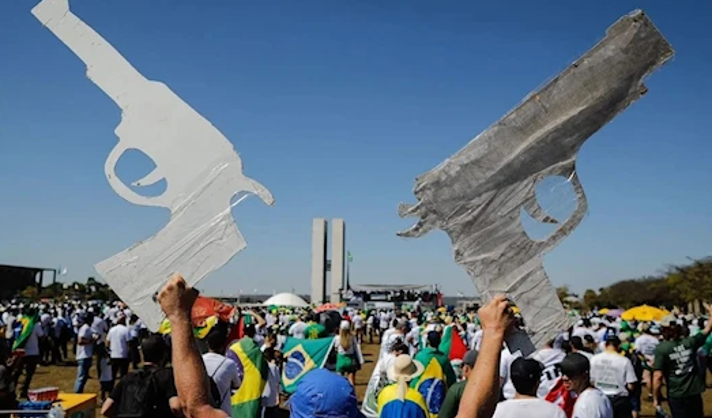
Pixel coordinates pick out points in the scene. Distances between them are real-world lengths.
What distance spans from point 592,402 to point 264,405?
5391mm

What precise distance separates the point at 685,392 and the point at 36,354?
1266cm

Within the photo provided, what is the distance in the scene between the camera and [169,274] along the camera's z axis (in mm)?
2538

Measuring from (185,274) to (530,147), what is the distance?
1665mm

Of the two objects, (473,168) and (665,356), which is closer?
(473,168)

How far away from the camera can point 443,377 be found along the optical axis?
5919 millimetres

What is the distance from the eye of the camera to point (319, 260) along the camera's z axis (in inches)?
2106

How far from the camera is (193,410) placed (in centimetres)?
197

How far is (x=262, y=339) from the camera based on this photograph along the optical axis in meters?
12.6

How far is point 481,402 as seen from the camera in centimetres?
200

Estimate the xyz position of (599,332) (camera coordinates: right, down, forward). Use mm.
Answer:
(6389, 3251, 14623)

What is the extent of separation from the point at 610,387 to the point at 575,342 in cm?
75

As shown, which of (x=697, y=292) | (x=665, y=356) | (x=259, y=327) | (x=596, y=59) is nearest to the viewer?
(x=596, y=59)

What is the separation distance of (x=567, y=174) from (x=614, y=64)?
52 centimetres

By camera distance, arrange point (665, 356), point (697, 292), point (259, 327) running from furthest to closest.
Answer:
1. point (697, 292)
2. point (259, 327)
3. point (665, 356)

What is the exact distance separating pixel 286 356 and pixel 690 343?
592 cm

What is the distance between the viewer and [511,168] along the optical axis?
258 centimetres

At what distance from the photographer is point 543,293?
8.34ft

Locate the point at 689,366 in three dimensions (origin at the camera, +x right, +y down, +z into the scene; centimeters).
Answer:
(456, 216, 761)

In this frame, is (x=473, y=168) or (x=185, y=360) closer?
(x=185, y=360)

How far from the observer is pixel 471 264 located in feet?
8.55

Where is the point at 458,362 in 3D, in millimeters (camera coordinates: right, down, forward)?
(1679, 2530, 9185)
